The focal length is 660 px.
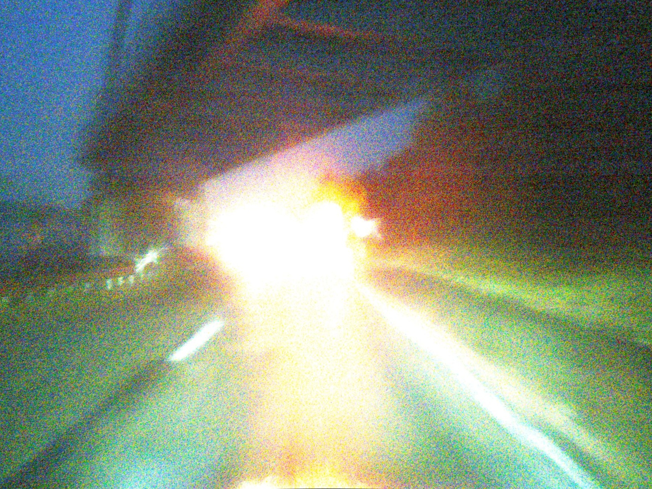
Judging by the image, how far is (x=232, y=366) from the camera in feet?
25.8

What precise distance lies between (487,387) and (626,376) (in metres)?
1.40

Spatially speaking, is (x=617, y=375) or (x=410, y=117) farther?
(x=410, y=117)

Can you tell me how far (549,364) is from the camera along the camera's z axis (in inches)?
284

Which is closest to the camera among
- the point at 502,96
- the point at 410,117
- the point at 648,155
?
the point at 648,155

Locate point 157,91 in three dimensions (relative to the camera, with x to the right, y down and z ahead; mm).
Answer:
(-5880, -5071, 22877)

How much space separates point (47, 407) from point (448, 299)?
955cm

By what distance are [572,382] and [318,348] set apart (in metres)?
3.71

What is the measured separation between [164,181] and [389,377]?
36.6 metres

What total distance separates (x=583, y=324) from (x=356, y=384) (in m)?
5.53

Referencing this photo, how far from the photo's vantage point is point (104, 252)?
1484 inches

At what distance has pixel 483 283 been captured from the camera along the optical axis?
750 inches

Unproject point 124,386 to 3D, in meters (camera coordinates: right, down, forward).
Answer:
(-2.10, 1.42, 6.90)

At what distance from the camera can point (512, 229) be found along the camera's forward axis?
2844 cm

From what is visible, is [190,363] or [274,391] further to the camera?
[190,363]

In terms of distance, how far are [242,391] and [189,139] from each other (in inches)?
982

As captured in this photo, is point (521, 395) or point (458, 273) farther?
point (458, 273)

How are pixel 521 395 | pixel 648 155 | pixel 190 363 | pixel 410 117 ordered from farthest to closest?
pixel 410 117, pixel 648 155, pixel 190 363, pixel 521 395

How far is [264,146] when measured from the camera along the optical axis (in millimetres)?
31855

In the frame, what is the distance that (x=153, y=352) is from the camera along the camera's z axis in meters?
8.82

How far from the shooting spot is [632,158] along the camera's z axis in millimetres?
20604

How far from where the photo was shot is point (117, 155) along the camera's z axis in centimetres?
3225

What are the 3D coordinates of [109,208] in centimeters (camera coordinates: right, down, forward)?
(-1243, -200, 3774)
